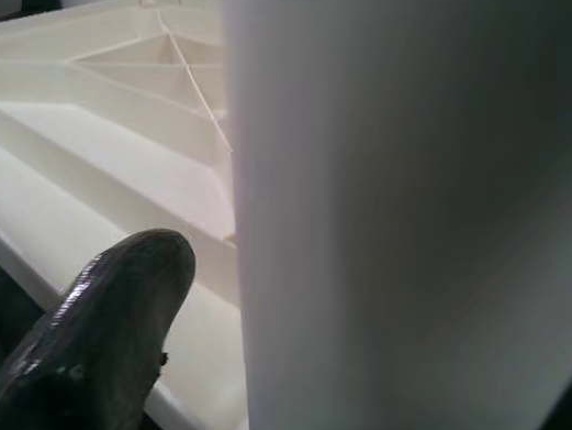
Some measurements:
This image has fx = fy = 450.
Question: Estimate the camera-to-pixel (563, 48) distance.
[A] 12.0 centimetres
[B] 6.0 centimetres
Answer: [B] 6.0 centimetres

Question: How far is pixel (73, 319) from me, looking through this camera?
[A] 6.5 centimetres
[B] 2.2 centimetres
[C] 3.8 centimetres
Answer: [A] 6.5 centimetres

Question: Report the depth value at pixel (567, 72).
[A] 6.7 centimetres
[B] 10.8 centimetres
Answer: [A] 6.7 centimetres

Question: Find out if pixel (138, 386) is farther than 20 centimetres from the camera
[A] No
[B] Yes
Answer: [A] No

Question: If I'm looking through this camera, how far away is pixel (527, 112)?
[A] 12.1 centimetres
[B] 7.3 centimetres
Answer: [B] 7.3 centimetres

